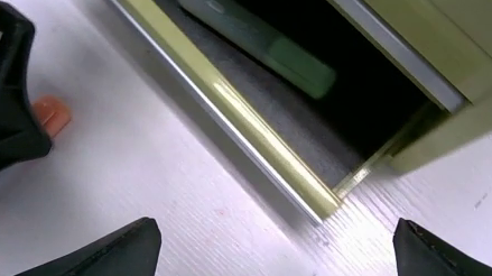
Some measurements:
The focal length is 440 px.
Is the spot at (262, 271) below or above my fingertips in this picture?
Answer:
below
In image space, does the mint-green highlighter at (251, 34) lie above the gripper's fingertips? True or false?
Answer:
true
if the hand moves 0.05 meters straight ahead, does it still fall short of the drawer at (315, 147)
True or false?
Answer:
true
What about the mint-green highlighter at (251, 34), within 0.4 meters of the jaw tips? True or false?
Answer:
true
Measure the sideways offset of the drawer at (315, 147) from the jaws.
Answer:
right 1.9 centimeters
